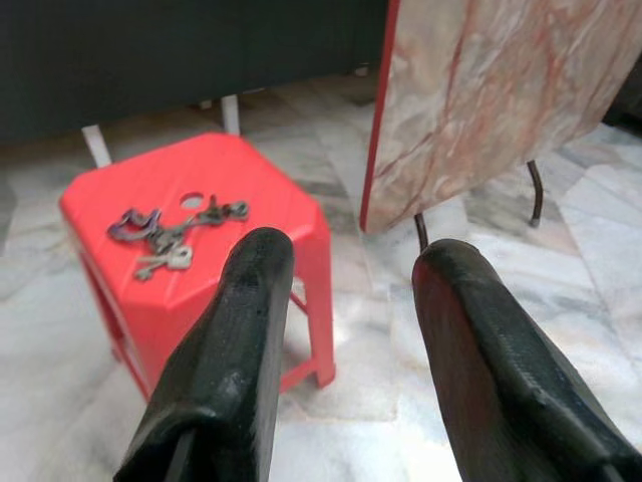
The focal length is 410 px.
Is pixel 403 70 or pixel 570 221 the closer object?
pixel 403 70

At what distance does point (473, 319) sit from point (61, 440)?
877 millimetres

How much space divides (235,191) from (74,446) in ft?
1.840

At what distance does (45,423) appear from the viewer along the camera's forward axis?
733 millimetres

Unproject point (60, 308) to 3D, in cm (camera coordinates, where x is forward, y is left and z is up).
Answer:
(88.6, 56.8, -15.0)

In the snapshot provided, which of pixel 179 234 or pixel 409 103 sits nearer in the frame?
pixel 179 234

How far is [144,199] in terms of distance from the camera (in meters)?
0.510

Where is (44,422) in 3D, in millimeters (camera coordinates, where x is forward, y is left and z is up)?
(733, 499, -330)

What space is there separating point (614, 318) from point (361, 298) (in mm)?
626

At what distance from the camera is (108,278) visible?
1.397ft

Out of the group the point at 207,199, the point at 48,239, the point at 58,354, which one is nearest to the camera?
the point at 207,199

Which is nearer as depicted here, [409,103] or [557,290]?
[409,103]

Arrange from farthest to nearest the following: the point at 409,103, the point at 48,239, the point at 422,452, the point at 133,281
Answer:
the point at 48,239
the point at 422,452
the point at 409,103
the point at 133,281

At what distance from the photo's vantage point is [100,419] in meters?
0.743

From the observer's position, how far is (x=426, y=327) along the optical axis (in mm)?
96

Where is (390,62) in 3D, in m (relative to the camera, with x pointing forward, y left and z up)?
(0.540, -0.095, 0.238)

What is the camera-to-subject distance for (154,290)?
16.46 inches

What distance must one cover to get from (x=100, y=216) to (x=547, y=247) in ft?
3.632

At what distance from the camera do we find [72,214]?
1.588ft

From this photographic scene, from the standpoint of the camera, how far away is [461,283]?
78mm

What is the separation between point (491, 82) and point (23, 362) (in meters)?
1.034

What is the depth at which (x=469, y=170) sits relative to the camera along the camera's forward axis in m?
0.846

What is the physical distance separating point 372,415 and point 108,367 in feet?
1.742
